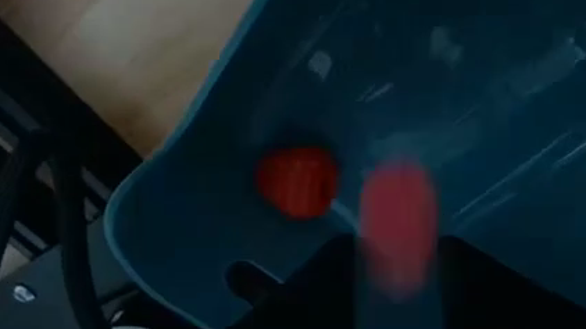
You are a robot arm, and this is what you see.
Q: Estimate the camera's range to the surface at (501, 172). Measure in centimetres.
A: 13.3 centimeters
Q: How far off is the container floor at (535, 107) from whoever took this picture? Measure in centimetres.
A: 11.9 centimeters
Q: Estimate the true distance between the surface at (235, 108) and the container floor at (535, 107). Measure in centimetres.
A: 8.7 centimeters
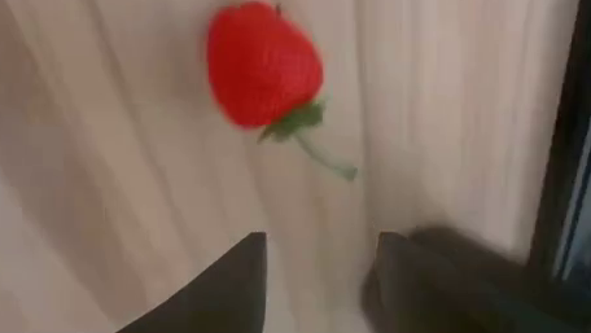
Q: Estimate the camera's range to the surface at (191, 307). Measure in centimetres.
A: 6.5 centimeters
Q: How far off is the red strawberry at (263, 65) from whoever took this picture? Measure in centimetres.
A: 13.2 centimeters
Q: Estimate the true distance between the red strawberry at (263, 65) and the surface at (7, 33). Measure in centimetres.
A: 7.9 centimeters
